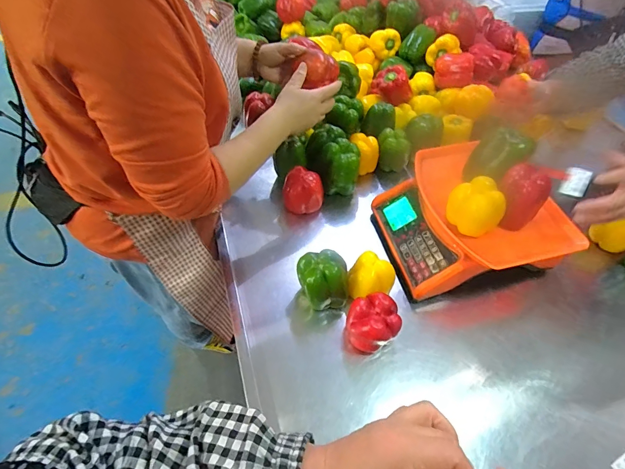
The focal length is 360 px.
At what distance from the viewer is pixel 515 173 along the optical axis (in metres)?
0.574

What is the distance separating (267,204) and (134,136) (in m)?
0.465

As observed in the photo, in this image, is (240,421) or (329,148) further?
(329,148)

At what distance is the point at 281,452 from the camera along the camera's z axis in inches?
11.01

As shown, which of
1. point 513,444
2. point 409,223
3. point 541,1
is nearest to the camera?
point 513,444

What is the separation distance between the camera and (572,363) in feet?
2.006

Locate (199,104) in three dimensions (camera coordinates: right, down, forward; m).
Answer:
(-0.151, -0.175, 0.483)

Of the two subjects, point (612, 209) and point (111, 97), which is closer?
point (111, 97)

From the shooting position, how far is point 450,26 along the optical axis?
1028mm

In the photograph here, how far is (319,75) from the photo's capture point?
66.9cm

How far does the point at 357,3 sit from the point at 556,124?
32.50 inches

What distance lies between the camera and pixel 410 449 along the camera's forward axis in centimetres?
25.3

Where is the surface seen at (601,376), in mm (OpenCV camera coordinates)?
(484, 237, 601)

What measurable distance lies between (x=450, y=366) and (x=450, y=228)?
231mm

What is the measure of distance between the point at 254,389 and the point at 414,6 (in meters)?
1.122

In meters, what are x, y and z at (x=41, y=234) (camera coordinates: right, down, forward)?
(-0.524, 0.000, 0.695)

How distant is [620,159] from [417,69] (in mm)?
642

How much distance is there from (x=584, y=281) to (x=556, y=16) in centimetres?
108.8

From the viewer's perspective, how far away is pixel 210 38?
1.747 feet

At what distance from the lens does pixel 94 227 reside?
651 millimetres

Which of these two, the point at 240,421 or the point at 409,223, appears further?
the point at 409,223

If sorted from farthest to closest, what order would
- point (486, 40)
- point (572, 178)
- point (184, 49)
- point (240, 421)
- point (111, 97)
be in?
point (486, 40)
point (572, 178)
point (184, 49)
point (111, 97)
point (240, 421)

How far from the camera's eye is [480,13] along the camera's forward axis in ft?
3.583
